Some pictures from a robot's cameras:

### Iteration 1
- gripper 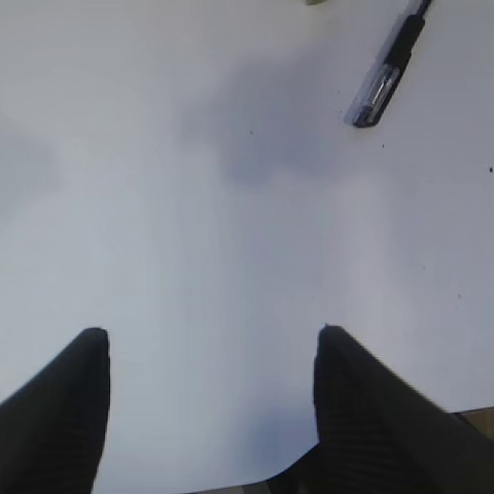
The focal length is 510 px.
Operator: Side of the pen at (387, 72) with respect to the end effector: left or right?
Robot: right
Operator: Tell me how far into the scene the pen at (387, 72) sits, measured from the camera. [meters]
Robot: 0.284

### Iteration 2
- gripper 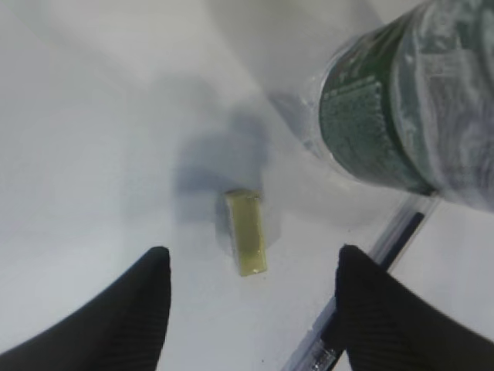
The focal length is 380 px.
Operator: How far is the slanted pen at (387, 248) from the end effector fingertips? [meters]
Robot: 0.086
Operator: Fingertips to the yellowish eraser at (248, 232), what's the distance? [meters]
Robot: 0.030
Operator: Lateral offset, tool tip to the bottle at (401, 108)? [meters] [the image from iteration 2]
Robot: 0.033 to the right
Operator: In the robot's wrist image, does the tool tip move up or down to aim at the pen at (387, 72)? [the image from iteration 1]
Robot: up
